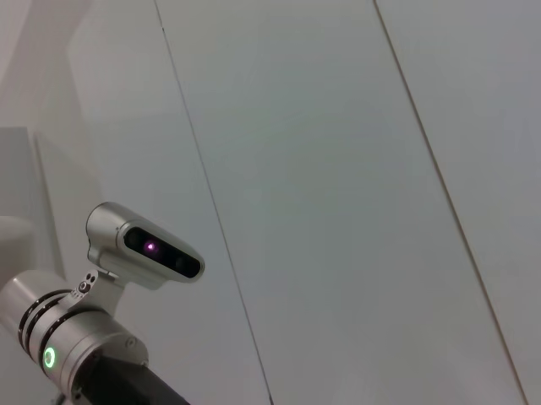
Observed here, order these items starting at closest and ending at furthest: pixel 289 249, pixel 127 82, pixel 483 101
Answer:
pixel 483 101 → pixel 289 249 → pixel 127 82

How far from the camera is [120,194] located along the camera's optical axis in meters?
0.993

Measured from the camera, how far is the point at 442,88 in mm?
477

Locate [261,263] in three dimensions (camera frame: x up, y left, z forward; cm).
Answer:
(-8.1, 2.0, 69.5)

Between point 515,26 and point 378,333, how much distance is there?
0.326 metres

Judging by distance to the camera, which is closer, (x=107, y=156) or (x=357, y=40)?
(x=357, y=40)

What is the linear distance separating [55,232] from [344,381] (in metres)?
0.974

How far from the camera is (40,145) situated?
4.310 feet

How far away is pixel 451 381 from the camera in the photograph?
1.618ft

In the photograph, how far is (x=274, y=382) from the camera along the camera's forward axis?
27.36 inches

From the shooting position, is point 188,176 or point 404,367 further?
point 188,176

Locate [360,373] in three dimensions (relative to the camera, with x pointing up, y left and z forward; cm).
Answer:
(-19.1, -9.5, 57.9)

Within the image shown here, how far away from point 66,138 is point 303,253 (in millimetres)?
777

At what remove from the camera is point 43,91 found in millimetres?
1260

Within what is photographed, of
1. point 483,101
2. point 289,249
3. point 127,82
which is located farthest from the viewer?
point 127,82

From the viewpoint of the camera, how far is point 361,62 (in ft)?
1.784

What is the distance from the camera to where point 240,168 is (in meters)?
0.710

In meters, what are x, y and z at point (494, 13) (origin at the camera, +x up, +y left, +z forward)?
(0.162, -0.184, 0.438)

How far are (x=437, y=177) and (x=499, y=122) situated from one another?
7.5 cm

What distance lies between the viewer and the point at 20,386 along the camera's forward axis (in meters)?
1.192

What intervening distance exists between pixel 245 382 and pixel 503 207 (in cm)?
46.1

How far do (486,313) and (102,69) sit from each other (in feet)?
2.736

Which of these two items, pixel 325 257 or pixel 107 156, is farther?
pixel 107 156
